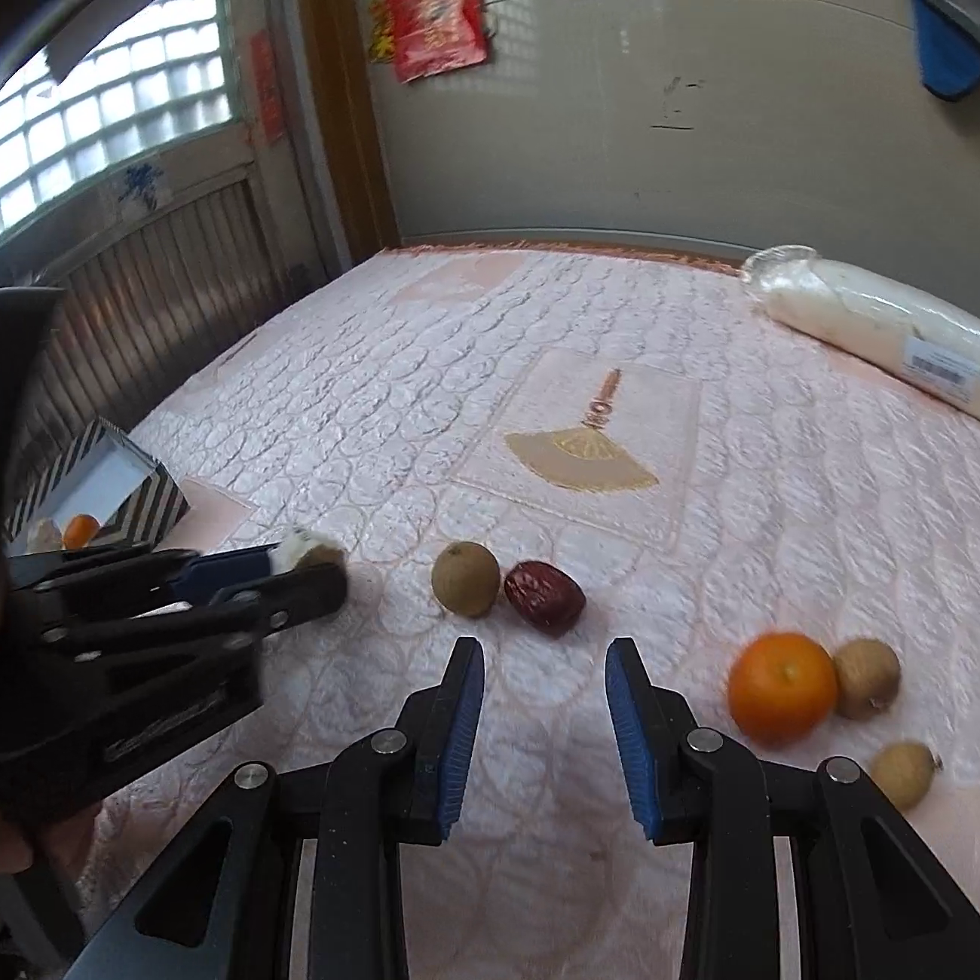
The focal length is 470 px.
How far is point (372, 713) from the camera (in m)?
0.140
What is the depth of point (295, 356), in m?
0.338
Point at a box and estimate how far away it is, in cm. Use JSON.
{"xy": [141, 485], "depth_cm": 18.5}
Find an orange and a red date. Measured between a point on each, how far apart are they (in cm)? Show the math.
Orange: pixel (782, 692), depth ≈ 10.8 cm
Red date: pixel (543, 593), depth ≈ 14.9 cm
Difference in the image plane ≈ 6.8 cm
Depth difference = 14.9 - 10.8 = 4.1 cm
Straight-line distance = √(difference in the image plane² + depth difference²) = √(6.8² + 4.1²) = 7.9 cm
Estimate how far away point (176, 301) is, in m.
0.410
